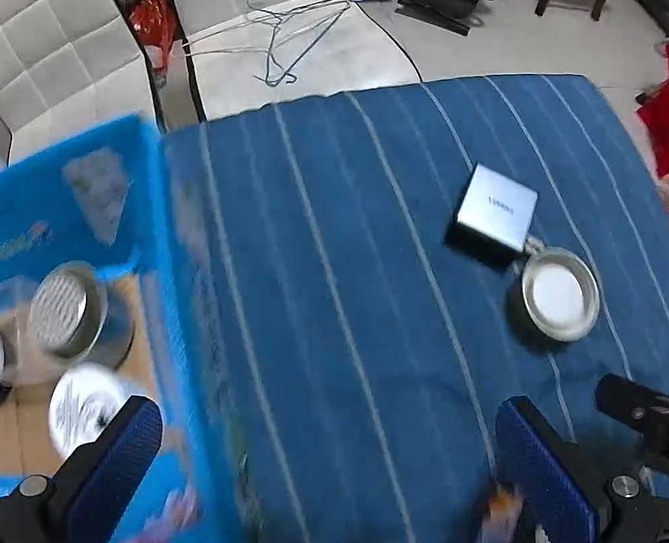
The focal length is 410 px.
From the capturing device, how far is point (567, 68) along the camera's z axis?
1247 mm

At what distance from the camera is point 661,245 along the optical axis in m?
0.276

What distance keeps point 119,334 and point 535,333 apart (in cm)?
28.2

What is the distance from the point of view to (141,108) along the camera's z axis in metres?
0.701

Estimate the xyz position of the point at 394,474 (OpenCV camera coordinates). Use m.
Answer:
(0.039, 0.128, 0.234)

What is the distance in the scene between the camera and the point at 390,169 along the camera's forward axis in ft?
0.986

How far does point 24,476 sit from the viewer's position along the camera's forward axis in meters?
0.224

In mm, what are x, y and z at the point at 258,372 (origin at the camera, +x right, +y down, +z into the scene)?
(-49, 66, 256)

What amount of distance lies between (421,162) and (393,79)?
18.77 inches

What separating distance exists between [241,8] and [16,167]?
769mm

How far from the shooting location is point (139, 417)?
9.3 cm

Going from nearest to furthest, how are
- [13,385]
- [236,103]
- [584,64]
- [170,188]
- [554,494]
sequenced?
1. [554,494]
2. [170,188]
3. [13,385]
4. [236,103]
5. [584,64]

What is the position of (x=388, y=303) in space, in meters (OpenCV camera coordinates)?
(0.036, 0.021, 0.270)

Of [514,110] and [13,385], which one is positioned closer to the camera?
[13,385]

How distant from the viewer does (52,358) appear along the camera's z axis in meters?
0.212

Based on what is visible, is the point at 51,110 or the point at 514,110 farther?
the point at 51,110

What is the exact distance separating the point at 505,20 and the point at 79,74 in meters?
1.521

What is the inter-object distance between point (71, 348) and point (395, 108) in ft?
0.983

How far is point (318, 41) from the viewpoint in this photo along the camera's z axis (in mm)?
733

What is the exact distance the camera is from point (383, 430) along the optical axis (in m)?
0.244

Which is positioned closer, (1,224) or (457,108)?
(1,224)

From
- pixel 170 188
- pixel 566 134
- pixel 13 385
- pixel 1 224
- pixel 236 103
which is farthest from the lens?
pixel 236 103

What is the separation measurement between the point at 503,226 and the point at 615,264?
11.5 cm
